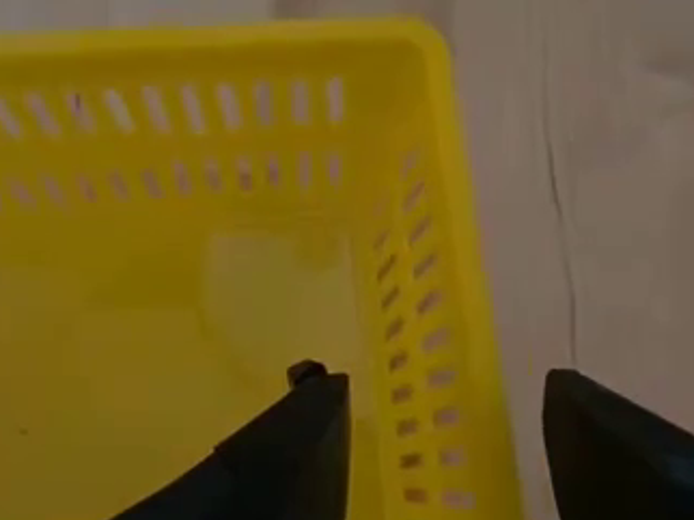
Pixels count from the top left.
the basket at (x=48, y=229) alignment move from the gripper axis = left: 10 centimetres, up: 1 centimetre
the basket forward distance from tips along the gripper's pointing direction = 7 centimetres
